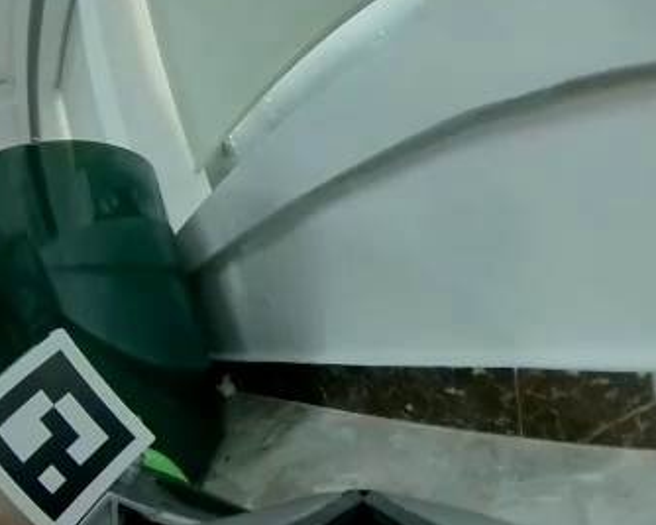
Tell me the distance from the viewpoint to the spot at 279,356. Report lengths in cm. Number only. -> 54.8
Camera distance of the spot at 554,238? Report lengths in cm. Number only. -> 21.5
The spot at 495,215: more than 40 centimetres from the lens or not? Yes or no? -> No.
How much extra depth does the spot at 187,270 have over the spot at 273,419? Report lengths in cm. Number only. -> 17.2
Depth estimate for the spot at 181,209, please. Report lengths in cm. Number only. -> 84.7
Please report the distance between the lens and the spot at 488,270. Report lengths in cm. Number only. -> 26.2
